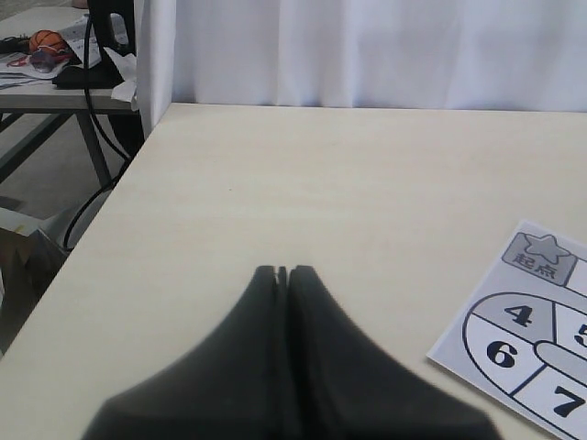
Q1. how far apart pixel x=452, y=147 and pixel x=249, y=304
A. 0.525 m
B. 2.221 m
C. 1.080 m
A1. A.

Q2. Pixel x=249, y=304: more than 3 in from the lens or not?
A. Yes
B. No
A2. A.

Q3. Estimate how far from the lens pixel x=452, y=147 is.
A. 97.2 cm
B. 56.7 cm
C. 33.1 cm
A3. B.

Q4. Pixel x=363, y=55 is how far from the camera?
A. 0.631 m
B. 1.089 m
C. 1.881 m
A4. A.

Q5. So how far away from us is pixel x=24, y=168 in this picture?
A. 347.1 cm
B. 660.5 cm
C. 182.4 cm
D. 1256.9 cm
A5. C.

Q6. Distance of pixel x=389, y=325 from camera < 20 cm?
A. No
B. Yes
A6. A.

